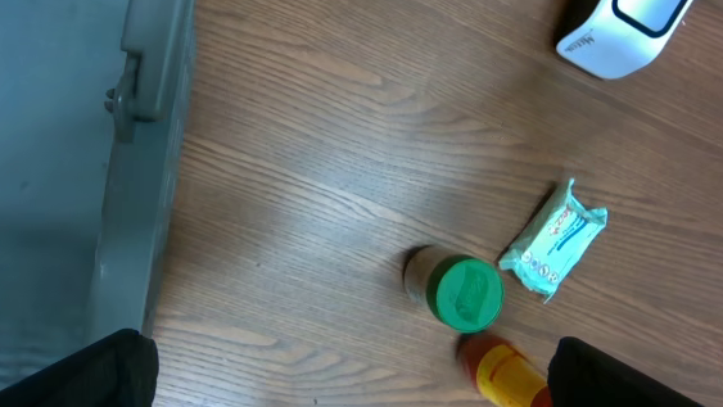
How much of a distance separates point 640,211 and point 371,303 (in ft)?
1.151

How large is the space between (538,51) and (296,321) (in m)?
0.395

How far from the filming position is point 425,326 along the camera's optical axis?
0.450 metres

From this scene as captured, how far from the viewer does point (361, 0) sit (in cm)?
42.1

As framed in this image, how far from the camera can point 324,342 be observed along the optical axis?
0.424 meters

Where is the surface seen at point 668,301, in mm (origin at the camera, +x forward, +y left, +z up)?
(528, -385, -123)

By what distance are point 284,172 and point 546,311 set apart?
1.108ft

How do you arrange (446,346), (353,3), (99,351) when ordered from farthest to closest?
(446,346) → (353,3) → (99,351)

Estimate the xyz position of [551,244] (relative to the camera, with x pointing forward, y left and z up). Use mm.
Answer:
(447, -202, -44)

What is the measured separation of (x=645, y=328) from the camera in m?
0.521

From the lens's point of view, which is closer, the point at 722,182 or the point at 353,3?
the point at 353,3

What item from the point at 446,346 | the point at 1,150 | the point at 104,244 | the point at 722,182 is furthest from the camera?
the point at 722,182

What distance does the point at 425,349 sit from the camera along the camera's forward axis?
1.481 feet

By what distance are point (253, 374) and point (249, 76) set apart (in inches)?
11.47

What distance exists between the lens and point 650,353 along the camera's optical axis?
1.722 feet

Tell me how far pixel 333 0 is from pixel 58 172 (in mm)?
301

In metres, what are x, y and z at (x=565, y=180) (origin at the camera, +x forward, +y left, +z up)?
(0.486, -0.235, 0.027)

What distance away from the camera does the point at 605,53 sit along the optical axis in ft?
1.469

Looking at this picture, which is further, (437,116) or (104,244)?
(437,116)

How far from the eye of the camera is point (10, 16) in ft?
1.129

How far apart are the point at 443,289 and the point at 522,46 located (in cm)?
29.0

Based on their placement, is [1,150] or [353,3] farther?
[353,3]

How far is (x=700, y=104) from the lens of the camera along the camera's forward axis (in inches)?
20.86
